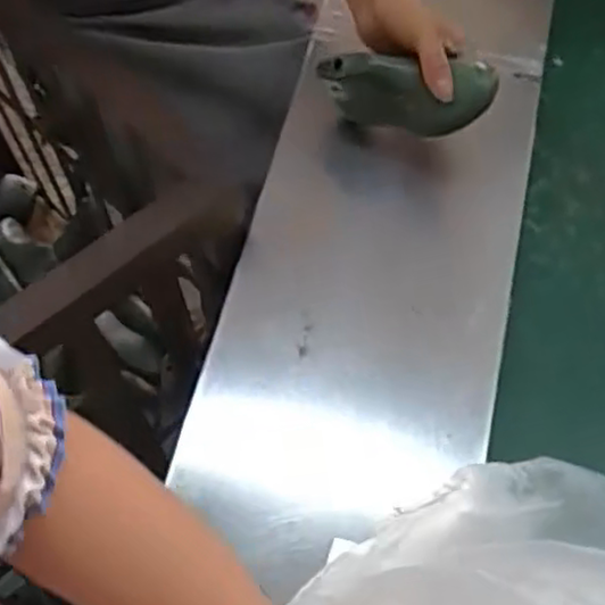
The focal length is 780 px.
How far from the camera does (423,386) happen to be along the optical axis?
663 mm

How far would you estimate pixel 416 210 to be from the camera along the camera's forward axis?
747mm

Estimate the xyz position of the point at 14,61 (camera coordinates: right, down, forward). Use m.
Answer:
(-0.349, -0.289, 1.006)

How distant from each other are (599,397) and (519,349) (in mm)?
83

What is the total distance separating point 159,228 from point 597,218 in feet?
1.39

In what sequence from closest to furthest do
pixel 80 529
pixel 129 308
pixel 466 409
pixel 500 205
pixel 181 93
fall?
pixel 80 529, pixel 466 409, pixel 500 205, pixel 181 93, pixel 129 308

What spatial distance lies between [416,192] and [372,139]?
0.07 m

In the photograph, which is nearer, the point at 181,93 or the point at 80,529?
the point at 80,529

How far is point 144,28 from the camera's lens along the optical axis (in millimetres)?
963

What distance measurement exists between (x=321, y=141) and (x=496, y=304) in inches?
9.30

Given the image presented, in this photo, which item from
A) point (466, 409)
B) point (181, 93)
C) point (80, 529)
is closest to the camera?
point (80, 529)

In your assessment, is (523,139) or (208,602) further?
(523,139)

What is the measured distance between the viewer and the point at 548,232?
0.75m

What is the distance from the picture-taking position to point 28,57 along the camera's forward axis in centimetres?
95.3

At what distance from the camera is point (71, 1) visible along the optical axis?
935 mm

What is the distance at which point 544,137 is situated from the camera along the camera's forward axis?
818 mm

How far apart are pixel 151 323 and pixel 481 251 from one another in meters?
0.66

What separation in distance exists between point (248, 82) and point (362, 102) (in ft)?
0.68

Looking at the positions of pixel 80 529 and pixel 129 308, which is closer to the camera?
pixel 80 529

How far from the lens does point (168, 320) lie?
1236 mm

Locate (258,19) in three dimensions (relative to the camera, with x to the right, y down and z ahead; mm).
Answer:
(-51, -336, 980)

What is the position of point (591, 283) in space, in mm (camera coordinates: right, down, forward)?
(273, -18, 721)

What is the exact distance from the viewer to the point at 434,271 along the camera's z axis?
719 mm
